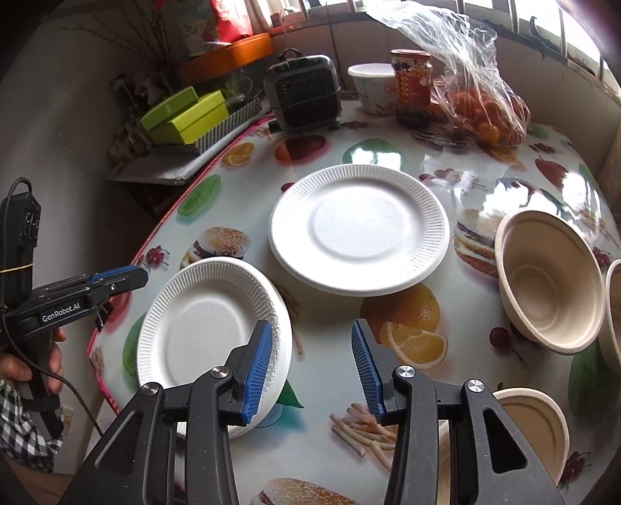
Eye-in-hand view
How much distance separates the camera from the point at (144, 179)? About 54 centimeters
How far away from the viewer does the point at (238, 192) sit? About 33 centimeters
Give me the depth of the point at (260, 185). About 32 centimeters
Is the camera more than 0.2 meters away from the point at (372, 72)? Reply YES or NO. YES
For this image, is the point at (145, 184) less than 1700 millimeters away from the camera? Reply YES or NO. YES
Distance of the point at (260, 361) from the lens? About 9 centimeters
